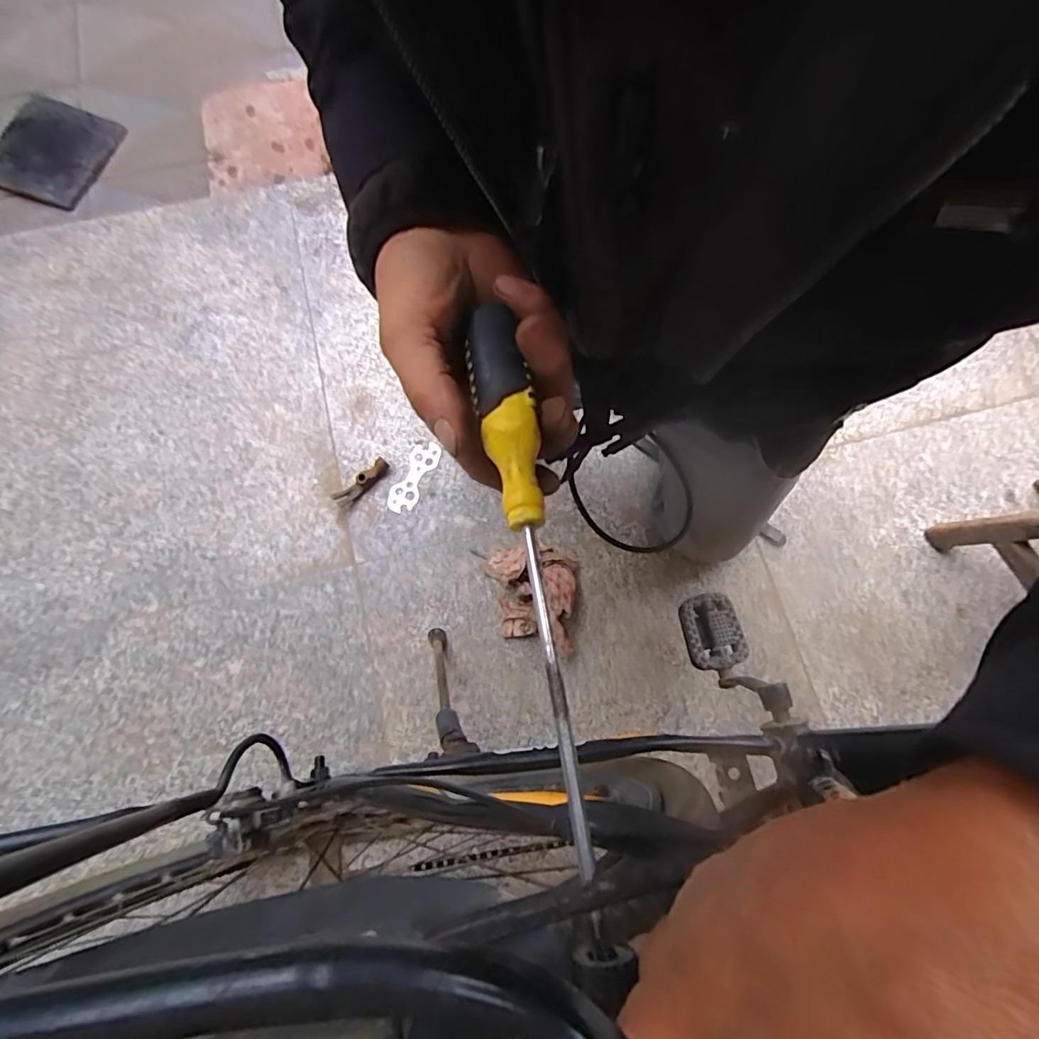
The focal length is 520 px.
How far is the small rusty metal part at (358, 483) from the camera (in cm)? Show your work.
Opposite edges: (338, 503), (387, 461)
True span across the line of sight ≈ 10.5 cm
Span in the image = √((387 − 338)² + (503 − 461)²) = 65 px
Depth = focal length × true span ÷ span in the image = 520 × 10.5 ÷ 65 = 84.0 cm
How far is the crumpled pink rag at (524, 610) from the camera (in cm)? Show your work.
Opposite edges: (562, 552), (562, 655)
True span across the line of sight ≈ 15.4 cm
Span in the image = 655 − 552 = 103 px
Depth = focal length × true span ÷ span in the image = 520 × 15.4 ÷ 103 = 77.7 cm
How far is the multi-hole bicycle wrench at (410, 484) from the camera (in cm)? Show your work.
Opposite edges: (432, 442), (395, 513)
True span across the line of sight ≈ 13.4 cm
Span in the image = √((432 − 395)² + (513 − 442)²) = 80 px
Depth = focal length × true span ÷ span in the image = 520 × 13.4 ÷ 80 = 87.1 cm
